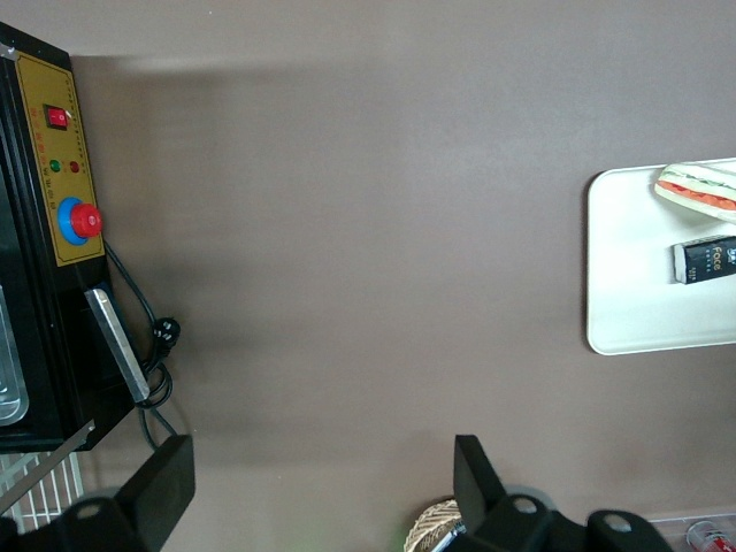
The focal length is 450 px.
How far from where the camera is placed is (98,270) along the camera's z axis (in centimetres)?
56.6

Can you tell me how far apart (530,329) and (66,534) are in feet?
2.015

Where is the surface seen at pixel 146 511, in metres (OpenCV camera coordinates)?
(-0.054, 0.055, 0.106)

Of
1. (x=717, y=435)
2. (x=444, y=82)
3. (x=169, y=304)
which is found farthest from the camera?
(x=717, y=435)

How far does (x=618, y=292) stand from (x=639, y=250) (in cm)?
6.4

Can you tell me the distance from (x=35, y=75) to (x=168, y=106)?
0.446 ft

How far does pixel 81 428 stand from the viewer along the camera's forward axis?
1.664ft

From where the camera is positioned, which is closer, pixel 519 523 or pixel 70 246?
pixel 519 523

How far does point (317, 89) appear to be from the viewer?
562 millimetres

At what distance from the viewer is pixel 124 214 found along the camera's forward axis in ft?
1.923

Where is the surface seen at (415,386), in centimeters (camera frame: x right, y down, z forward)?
(6.4, 15.2, 64.5)

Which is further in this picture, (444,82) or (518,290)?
(518,290)

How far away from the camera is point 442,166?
0.581 meters

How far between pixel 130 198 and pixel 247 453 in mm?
397

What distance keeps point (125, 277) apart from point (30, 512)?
39.6 cm

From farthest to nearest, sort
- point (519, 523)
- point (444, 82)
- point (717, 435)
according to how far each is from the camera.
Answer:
1. point (717, 435)
2. point (444, 82)
3. point (519, 523)

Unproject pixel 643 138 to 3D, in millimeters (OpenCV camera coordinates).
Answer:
(354, -186, 575)

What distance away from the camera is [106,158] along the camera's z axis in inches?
22.52

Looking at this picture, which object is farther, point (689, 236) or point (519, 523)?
point (689, 236)

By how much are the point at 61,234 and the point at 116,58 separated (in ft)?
0.762

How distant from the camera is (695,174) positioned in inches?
22.00

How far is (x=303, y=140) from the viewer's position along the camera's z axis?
0.574 meters

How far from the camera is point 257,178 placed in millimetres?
582
